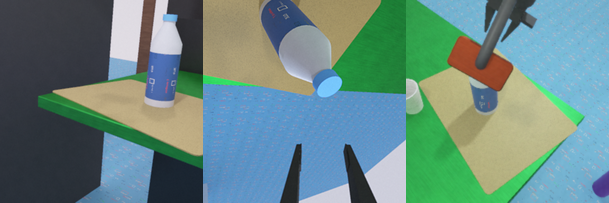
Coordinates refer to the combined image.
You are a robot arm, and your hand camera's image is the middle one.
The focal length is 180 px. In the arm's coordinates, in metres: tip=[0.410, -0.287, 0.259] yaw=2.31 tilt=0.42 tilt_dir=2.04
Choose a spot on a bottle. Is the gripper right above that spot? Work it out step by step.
Bottle: pixel (299, 44)
Where the gripper would land: (250, 4)
Offset right in the image ≈ 0.030 m
Offset up in the image ≈ 0.002 m
Image right, in the arm's axes = (cos(yaw), sin(yaw)) = (cos(2.31), sin(2.31)) = (-0.674, 0.739)
Image up, in the arm's axes = (-sin(yaw), cos(yaw)) = (-0.739, -0.674)
Move = offset right × image right + offset up × image up = 0.030 × (-0.674, 0.739) + 0.002 × (-0.739, -0.674) = (-0.022, 0.021) m
New position = tip + move = (0.410, -0.287) + (-0.022, 0.021) = (0.388, -0.266) m
Length of the move = √((-0.022)² + 0.021²) = 0.030 m
Lined up (within 0.02 m)? 0.030 ≥ 0.02, so no
